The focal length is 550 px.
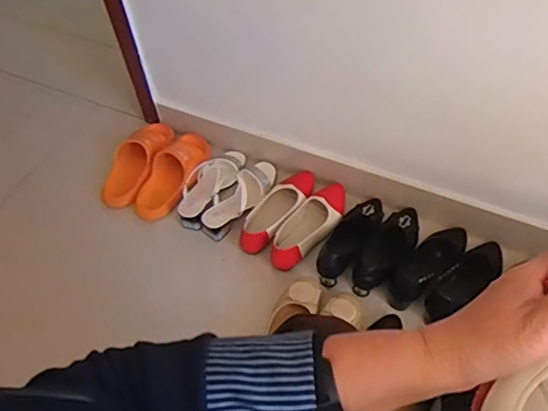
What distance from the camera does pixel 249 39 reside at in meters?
1.39

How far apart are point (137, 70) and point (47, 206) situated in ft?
1.26

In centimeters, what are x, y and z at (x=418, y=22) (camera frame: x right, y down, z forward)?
(33.8, -43.1, 127.8)

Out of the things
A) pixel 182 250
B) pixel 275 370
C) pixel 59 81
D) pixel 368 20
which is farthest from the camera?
pixel 59 81

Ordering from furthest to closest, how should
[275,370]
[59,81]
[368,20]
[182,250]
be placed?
[59,81], [368,20], [182,250], [275,370]

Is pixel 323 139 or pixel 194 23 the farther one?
pixel 323 139

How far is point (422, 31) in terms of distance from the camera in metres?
1.29

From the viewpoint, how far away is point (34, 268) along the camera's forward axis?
1219mm

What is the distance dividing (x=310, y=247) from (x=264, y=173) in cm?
21.5

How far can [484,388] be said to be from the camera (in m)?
0.37

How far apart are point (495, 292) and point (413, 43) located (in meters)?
1.07

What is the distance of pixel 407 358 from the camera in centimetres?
35.3

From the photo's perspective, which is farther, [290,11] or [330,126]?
[330,126]

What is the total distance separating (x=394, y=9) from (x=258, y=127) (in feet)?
1.53

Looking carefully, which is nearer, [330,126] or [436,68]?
[436,68]

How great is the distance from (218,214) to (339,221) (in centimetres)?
26.3

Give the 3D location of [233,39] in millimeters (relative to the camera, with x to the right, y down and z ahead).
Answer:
(-103, -421, 1385)

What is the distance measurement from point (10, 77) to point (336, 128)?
90.9cm

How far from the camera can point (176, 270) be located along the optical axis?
1203 millimetres

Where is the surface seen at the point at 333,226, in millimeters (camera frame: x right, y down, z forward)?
(127, 44, 1164)

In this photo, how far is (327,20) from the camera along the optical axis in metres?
1.37

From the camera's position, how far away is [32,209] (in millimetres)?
1291

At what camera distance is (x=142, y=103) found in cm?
135.4
